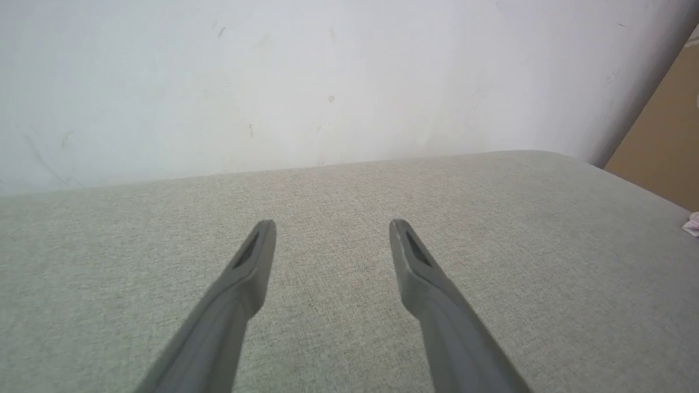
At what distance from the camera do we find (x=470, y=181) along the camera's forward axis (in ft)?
1.10

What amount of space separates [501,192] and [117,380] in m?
0.34

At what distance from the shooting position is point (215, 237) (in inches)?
8.06

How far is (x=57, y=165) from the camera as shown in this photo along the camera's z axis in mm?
352

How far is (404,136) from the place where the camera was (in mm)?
554

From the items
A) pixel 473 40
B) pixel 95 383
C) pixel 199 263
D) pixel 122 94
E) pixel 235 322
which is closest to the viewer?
pixel 235 322

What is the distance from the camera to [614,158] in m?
0.83

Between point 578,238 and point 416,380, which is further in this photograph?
point 578,238

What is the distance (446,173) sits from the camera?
1.143ft

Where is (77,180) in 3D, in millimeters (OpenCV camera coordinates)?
(-369, -21, 371)

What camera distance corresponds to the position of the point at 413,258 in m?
0.08

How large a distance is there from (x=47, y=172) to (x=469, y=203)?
0.52 meters

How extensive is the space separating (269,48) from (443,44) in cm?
28.7

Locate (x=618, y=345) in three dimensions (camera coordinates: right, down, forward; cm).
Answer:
(15.8, 8.8, 16.8)

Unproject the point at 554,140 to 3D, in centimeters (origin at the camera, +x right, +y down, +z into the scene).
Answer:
(54.0, -14.8, 75.7)

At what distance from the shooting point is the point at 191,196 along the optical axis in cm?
25.2

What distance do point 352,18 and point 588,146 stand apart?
2.752 ft

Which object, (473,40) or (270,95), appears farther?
(473,40)

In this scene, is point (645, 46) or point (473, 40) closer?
point (473, 40)

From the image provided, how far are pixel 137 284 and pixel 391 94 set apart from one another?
44.2cm

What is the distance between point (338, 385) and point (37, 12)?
0.44 meters

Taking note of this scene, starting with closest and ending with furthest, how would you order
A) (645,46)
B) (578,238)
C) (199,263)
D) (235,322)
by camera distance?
(235,322)
(199,263)
(578,238)
(645,46)

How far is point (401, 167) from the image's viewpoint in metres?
0.35
